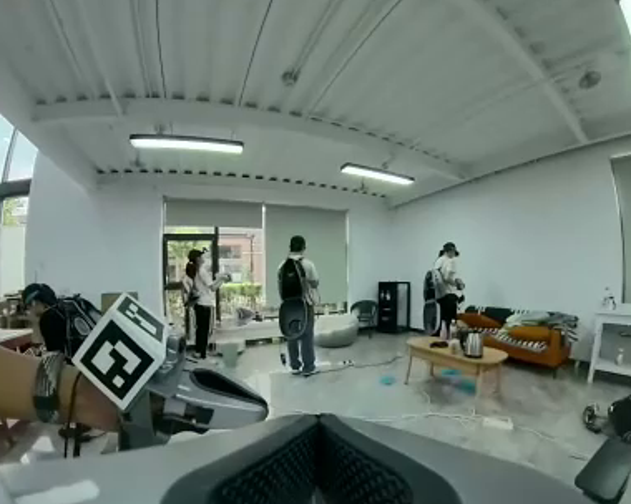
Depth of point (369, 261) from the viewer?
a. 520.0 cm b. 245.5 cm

a. 520.0 cm

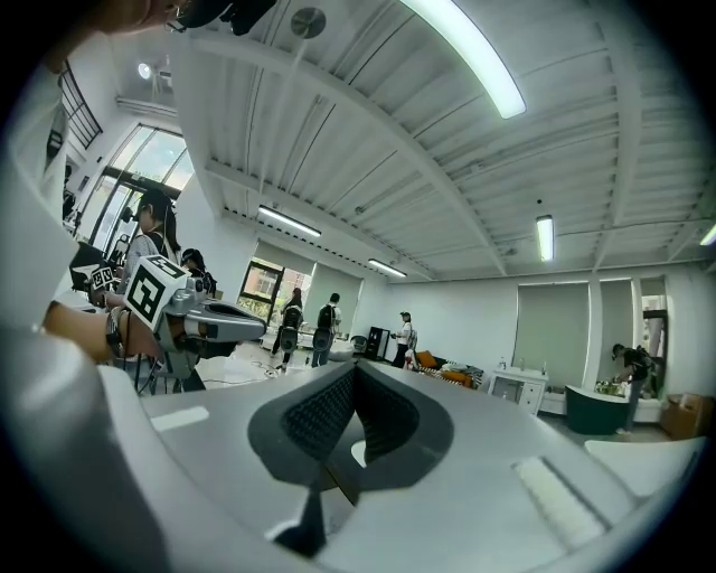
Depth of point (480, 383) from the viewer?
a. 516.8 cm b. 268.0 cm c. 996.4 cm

b. 268.0 cm

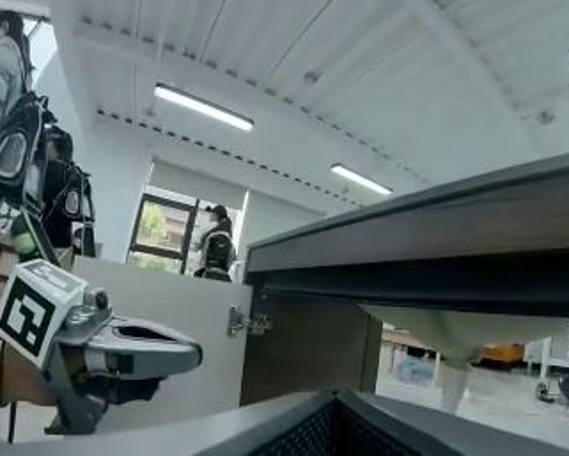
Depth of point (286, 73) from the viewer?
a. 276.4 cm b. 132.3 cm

a. 276.4 cm

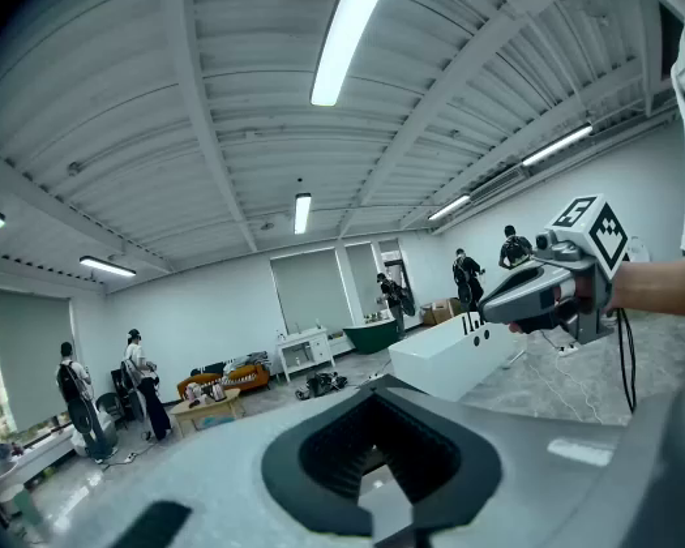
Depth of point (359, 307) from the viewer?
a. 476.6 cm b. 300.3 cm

a. 476.6 cm

